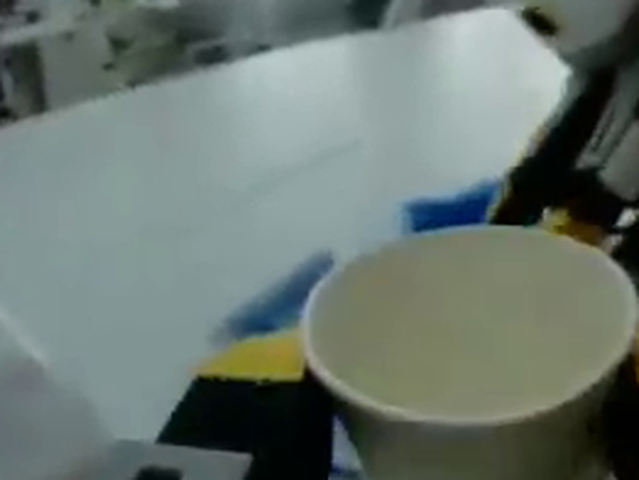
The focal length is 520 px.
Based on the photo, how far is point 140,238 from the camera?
1.508ft

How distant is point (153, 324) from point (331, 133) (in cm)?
38.1

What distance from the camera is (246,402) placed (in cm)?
9.0

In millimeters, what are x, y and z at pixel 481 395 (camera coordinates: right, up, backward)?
(24, -26, -79)

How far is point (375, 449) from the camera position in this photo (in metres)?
0.090

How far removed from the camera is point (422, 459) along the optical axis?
0.270 ft

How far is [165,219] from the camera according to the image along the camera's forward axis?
48.8 centimetres

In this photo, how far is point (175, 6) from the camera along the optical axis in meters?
2.896

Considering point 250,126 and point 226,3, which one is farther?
point 226,3

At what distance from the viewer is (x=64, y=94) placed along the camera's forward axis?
272.6 cm

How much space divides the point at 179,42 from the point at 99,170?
2.557 metres

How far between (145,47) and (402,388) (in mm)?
3423

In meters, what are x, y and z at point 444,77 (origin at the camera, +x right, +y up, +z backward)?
(0.215, 0.284, -0.856)

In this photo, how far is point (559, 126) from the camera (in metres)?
0.258

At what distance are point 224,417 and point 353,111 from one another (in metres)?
0.673

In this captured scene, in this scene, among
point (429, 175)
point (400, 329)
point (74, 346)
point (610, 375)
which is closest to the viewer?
point (610, 375)

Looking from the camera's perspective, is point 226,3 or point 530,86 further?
point 226,3

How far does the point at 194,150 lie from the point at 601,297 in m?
0.609

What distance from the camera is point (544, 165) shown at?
262 mm

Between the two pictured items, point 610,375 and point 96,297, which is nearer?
point 610,375

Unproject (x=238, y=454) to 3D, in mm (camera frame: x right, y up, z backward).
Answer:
(-15, -35, -78)

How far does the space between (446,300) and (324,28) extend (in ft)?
8.941

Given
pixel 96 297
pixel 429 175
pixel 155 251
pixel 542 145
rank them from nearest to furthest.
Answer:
pixel 542 145 < pixel 96 297 < pixel 155 251 < pixel 429 175
